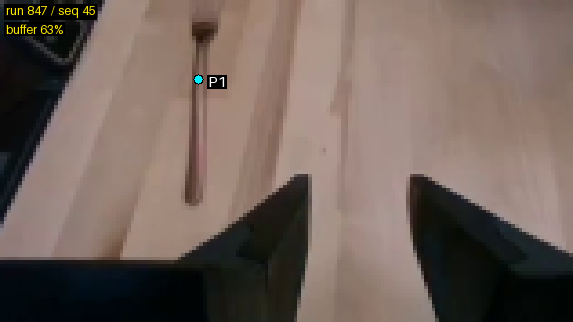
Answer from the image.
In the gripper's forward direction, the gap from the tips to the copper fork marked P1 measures 183 mm.
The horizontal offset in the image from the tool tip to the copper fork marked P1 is 113 mm left.
